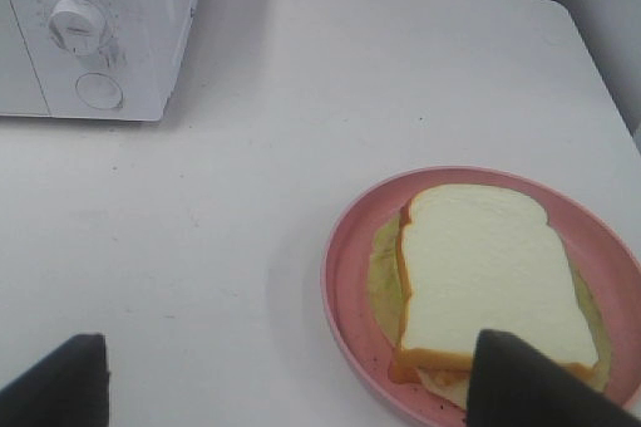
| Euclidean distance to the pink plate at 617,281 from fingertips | 14.3 inches |
